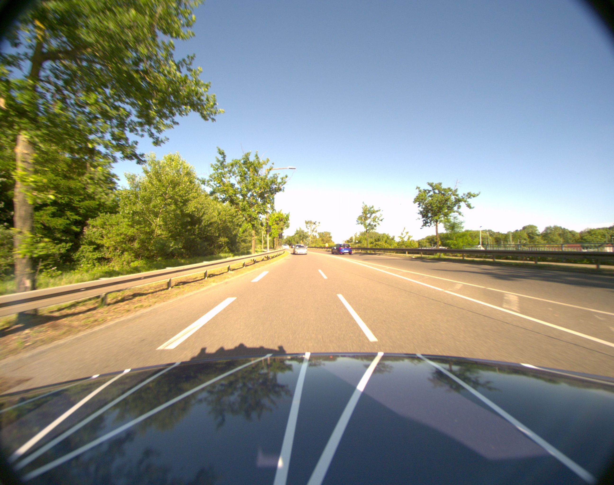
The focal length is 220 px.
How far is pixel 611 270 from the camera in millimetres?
8970

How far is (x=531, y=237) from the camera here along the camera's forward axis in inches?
572

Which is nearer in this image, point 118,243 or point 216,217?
point 118,243

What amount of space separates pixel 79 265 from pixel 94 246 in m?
1.34

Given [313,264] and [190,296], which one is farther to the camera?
[313,264]

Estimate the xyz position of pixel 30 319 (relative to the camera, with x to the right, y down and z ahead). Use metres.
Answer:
(-4.48, 1.20, 3.47)

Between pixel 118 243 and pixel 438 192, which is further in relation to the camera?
pixel 438 192

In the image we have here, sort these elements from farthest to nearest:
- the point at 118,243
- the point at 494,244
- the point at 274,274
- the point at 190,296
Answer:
1. the point at 494,244
2. the point at 118,243
3. the point at 274,274
4. the point at 190,296

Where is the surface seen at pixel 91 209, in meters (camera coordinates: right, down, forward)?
(-13.71, -2.24, 13.63)

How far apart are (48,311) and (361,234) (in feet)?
147

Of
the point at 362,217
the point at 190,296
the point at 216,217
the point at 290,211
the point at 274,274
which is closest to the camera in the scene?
the point at 190,296

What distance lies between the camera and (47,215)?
10.6 m

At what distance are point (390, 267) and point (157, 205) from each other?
653 inches

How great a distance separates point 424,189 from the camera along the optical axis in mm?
17382

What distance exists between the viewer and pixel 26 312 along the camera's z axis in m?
3.46

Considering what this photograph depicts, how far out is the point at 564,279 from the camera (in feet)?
26.0

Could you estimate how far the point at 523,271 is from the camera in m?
9.83

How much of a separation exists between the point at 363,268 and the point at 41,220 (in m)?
16.6

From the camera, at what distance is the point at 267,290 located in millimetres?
7814

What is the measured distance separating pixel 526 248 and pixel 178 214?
2496 cm

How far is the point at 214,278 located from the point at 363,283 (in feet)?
22.1

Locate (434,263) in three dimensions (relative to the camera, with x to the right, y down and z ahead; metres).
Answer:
(8.40, 1.23, 14.35)

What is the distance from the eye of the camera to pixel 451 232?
2021 cm
